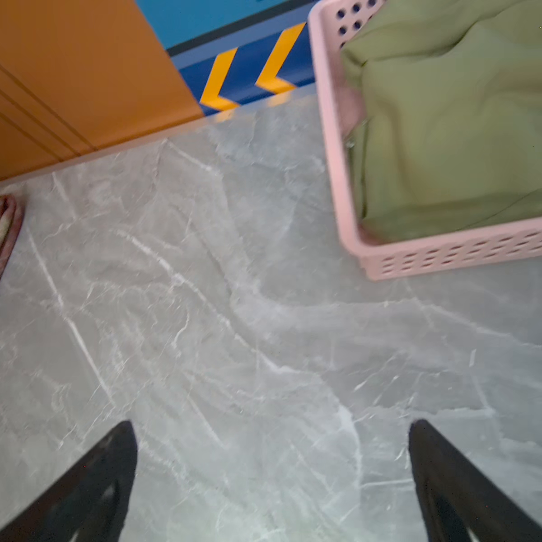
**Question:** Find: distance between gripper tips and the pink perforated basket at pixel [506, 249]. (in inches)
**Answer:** 8.6 inches away.

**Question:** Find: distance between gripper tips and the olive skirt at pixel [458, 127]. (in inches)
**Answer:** 10.1 inches away.

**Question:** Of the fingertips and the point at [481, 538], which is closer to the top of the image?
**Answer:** The fingertips are nearer the top of the image than the point at [481, 538].

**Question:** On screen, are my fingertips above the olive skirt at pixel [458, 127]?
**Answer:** No.

